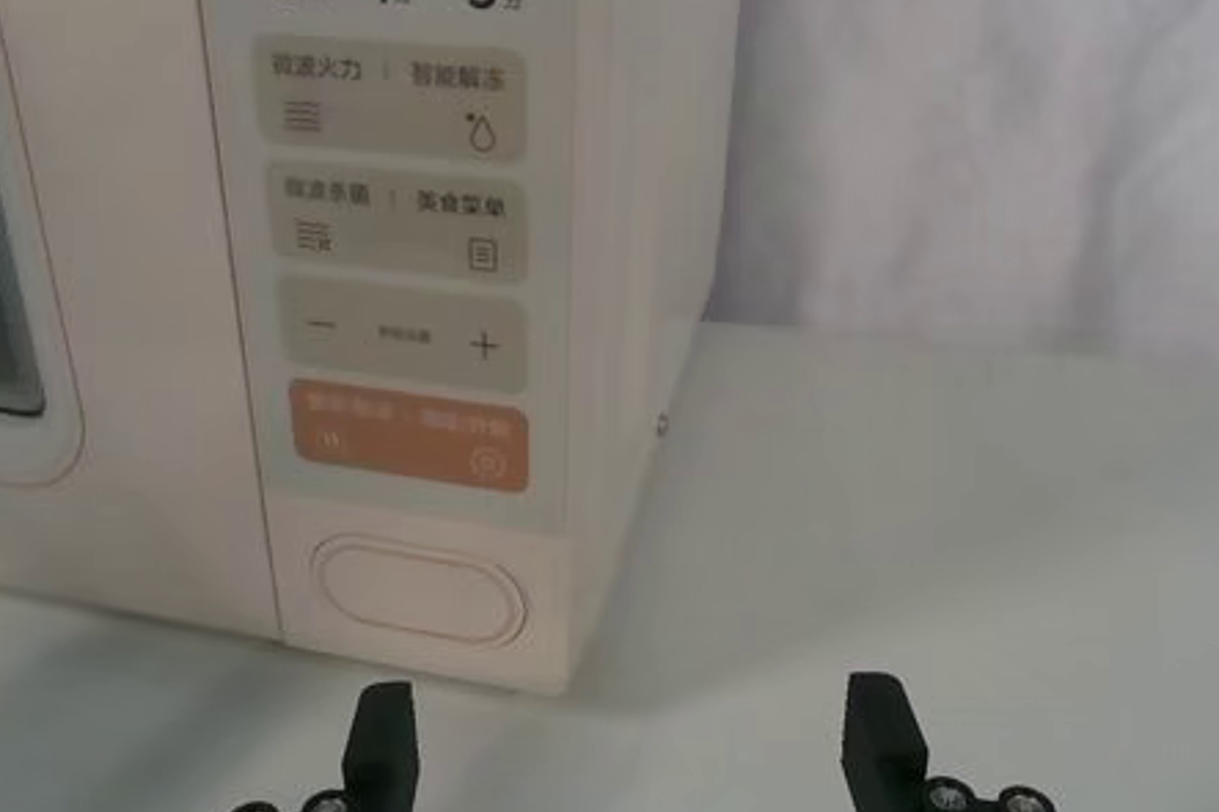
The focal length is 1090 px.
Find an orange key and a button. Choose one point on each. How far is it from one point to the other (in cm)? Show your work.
Orange key: pixel (405, 436), depth ≈ 25.3 cm
Button: pixel (419, 593), depth ≈ 27.4 cm
Offset across the image ≈ 4.1 cm
Depth offset = 27.4 - 25.3 = 2.1 cm
Distance = √(offset across the image² + depth offset²) = √(4.1² + 2.1²) = 4.6 cm
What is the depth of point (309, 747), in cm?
28.0
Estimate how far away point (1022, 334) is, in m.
0.574
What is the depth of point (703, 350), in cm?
48.7
